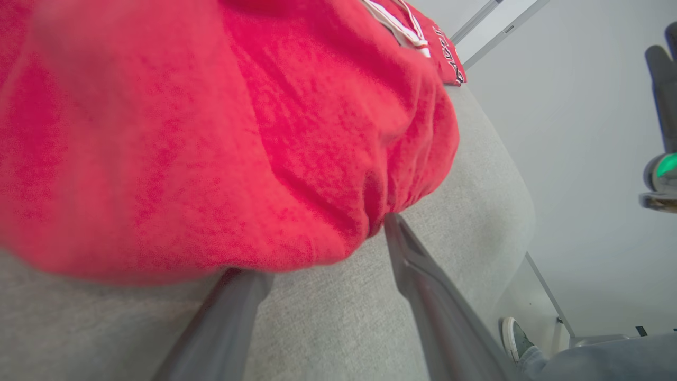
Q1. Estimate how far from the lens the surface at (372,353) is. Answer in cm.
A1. Around 13.6 centimeters

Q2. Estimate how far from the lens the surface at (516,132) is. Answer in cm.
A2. Around 102.1 centimeters

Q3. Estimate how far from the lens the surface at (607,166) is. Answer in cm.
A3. Around 79.3 centimeters

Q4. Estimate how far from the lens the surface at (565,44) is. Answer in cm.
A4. Around 87.1 centimeters

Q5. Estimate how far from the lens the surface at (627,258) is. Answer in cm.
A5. Around 75.5 centimeters

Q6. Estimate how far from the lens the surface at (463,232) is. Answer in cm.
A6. Around 23.4 centimeters

